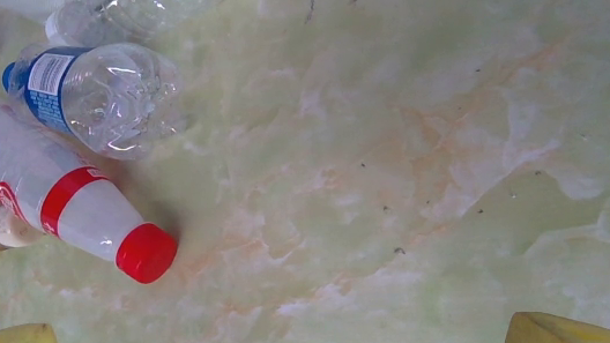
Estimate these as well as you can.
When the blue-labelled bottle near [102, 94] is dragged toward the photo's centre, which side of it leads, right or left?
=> right
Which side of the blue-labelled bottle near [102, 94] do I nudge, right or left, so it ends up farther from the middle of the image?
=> right
